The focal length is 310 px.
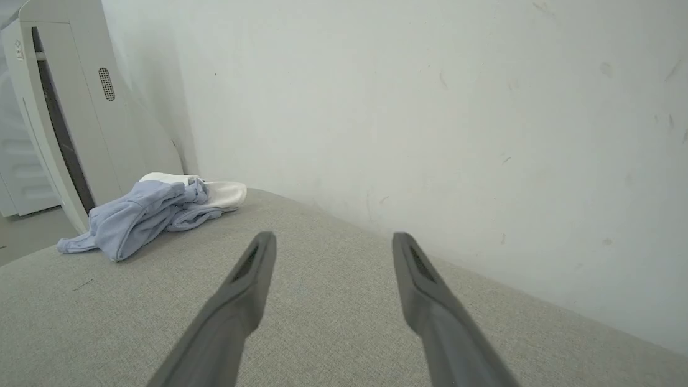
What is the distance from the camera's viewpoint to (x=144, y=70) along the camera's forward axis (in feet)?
3.640

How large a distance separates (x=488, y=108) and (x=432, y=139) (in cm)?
9.7

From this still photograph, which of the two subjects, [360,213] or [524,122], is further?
[360,213]

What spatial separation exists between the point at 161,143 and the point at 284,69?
0.583 metres

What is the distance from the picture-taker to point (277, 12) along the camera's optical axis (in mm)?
632

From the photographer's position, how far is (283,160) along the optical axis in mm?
773

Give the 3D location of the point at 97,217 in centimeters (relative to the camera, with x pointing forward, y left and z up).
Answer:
(38.2, 32.2, -3.1)

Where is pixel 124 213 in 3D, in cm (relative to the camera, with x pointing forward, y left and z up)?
(37.1, 27.6, -2.5)

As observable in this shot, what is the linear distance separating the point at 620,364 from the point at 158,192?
54.8 cm

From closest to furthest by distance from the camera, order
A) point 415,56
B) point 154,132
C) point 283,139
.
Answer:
1. point 415,56
2. point 283,139
3. point 154,132

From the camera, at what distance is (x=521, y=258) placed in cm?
48.1

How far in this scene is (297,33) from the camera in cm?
61.7

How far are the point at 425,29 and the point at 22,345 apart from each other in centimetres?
60.8

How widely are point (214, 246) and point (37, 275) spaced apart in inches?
8.54

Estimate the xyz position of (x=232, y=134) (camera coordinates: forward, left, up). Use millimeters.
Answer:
(880, 324, 169)

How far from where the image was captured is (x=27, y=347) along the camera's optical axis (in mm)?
256

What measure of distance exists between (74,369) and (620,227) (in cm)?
60.9

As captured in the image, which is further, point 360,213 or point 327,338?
point 360,213

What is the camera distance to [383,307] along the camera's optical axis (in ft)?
1.015

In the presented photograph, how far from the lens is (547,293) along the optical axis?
1.544 feet

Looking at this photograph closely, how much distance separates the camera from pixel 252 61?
2.381ft

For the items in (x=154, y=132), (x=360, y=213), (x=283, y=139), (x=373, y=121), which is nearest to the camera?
(x=373, y=121)

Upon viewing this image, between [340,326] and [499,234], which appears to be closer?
[340,326]
